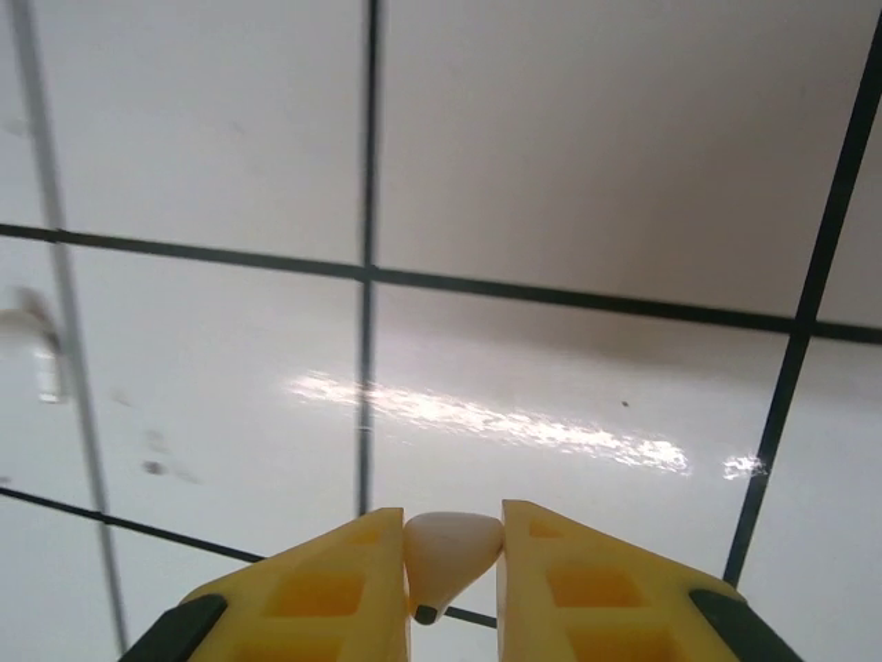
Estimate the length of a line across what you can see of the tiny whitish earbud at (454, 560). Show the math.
Physical span ~ 1.3 cm
Opposite edges: (454, 512), (454, 599)
Span in pixels = 599 - 512 = 87 px
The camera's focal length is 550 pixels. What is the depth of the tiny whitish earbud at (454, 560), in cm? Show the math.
Depth = focal length * physical span / span in pixels = 550 * 1.3 / 87 = 8.2 cm
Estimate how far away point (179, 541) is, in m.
0.19
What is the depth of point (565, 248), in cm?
12.4
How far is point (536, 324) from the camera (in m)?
0.13
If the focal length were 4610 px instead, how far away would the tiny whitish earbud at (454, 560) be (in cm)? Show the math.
Depth = focal length * physical span / span in pixels = 4610 * 1.3 / 87 = 68.9 cm
